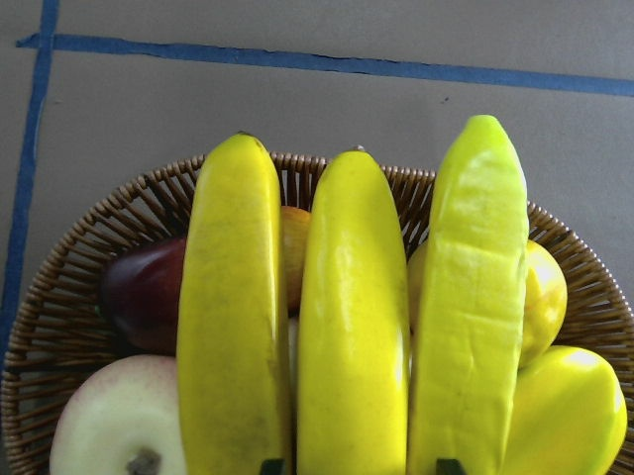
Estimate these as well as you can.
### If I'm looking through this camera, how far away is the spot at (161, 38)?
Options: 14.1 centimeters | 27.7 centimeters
27.7 centimeters

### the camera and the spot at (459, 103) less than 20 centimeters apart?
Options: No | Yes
No

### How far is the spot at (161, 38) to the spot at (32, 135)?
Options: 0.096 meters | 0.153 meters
0.096 meters

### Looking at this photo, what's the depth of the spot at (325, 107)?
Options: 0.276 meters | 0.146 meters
0.276 meters

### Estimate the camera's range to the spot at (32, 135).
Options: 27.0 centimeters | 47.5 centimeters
27.0 centimeters

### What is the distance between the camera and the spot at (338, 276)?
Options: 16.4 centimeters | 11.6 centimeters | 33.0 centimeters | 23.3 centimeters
16.4 centimeters

